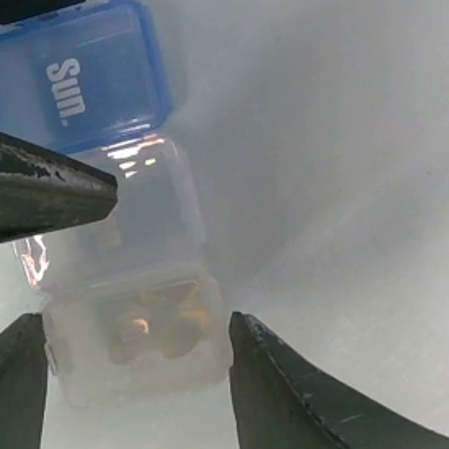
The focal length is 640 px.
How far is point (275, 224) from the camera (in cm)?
15.5
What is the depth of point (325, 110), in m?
0.148
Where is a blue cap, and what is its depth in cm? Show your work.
Location: (72, 80)
Edges: (50, 14), (87, 149)
Size in pixels = √((87 - 50)² + (149 - 14)²) = 140 px
Physical size ≈ 3.0 cm
Distance from the camera = focal length · physical size / size in pixels = 640 · 3.0 / 140 = 13.7 cm
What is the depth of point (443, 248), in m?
0.153
